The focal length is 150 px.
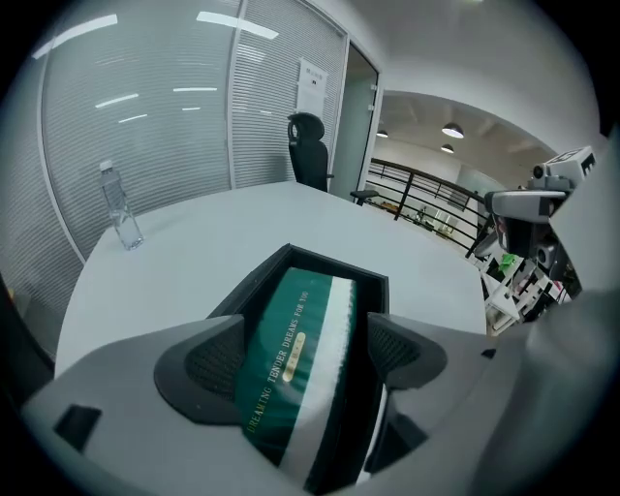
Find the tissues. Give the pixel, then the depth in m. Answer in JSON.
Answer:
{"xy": [293, 303], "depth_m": 0.115}

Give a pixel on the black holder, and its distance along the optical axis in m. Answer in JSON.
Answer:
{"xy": [330, 262], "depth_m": 0.166}

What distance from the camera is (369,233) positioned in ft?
1.370

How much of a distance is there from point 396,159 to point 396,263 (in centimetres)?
532.4

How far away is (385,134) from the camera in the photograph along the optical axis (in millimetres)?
3741

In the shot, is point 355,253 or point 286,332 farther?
point 355,253

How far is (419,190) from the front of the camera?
1996 millimetres

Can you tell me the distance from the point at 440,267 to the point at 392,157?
5349mm

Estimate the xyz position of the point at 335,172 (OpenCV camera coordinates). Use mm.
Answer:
(450, -1210, 2181)

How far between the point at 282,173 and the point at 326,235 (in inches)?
38.73

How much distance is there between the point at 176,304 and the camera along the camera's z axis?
7.07 inches

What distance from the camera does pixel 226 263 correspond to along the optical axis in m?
0.269

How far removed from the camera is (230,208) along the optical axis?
0.468 m

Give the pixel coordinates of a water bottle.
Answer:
(122,206)

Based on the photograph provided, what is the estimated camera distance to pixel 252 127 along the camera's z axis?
30.13 inches

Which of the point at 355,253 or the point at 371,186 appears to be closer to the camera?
the point at 355,253

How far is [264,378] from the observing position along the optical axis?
0.063 meters

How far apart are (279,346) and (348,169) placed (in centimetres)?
250.9

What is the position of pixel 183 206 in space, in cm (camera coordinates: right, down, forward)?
(-48.5, -16.1, 46.0)

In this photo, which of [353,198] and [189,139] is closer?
[189,139]
